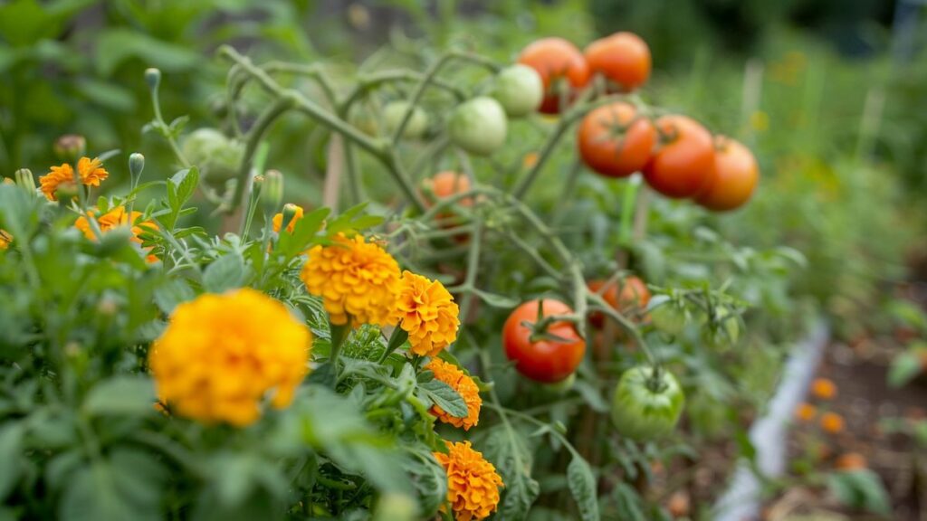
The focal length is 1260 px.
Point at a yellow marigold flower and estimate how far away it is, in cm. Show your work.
Pixel: (230, 357)
Edges: (154, 375), (310, 336)
Size in pixels = sqrt((310 - 154)**2 + (375 - 336)**2) = 161 px
Physical size ~ 7.2 cm
Distance from the camera = focal length * physical size / size in pixels = 1260 * 7.2 / 161 = 56.3 cm
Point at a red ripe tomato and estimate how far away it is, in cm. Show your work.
Pixel: (542, 349)
Edges: (513, 310), (571, 374)
Size in pixels = sqrt((571 - 513)**2 + (374 - 310)**2) = 86 px
Physical size ~ 6.0 cm
Distance from the camera = focal length * physical size / size in pixels = 1260 * 6.0 / 86 = 87.9 cm
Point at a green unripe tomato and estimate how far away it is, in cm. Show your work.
Pixel: (646, 403)
Edges: (630, 438), (662, 369)
Size in pixels = sqrt((662 - 630)**2 + (438 - 369)**2) = 76 px
Physical size ~ 5.3 cm
Distance from the camera = focal length * physical size / size in pixels = 1260 * 5.3 / 76 = 87.9 cm
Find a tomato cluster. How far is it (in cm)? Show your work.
Pixel: (635, 128)
Edges: (531, 43), (742, 203)
Size in pixels = sqrt((742 - 531)**2 + (203 - 43)**2) = 265 px
Physical size ~ 21.9 cm
Distance from the camera = focal length * physical size / size in pixels = 1260 * 21.9 / 265 = 104.1 cm
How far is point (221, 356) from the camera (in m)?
0.563
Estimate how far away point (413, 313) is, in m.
0.713
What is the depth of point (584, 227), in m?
1.125
